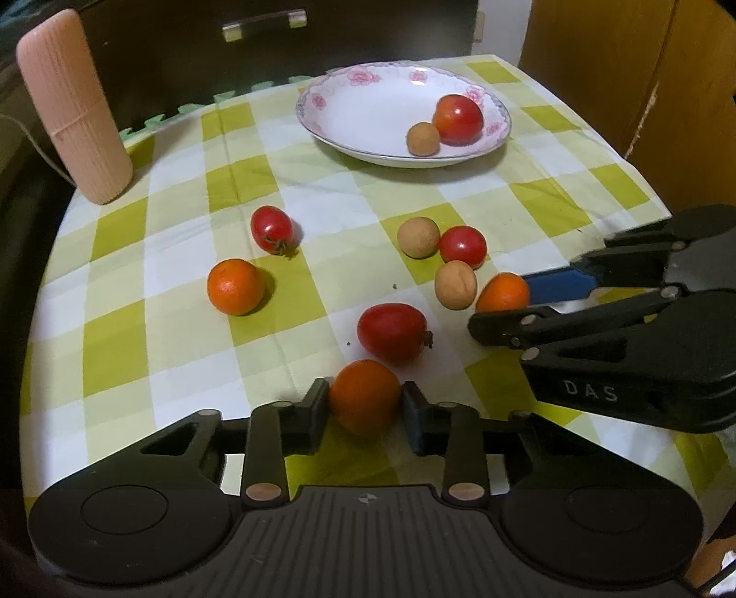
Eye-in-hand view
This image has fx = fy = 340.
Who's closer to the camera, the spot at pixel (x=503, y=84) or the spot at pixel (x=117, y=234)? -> the spot at pixel (x=117, y=234)
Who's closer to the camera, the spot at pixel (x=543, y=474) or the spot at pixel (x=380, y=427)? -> the spot at pixel (x=543, y=474)
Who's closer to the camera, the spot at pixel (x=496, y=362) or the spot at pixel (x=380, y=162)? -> the spot at pixel (x=496, y=362)
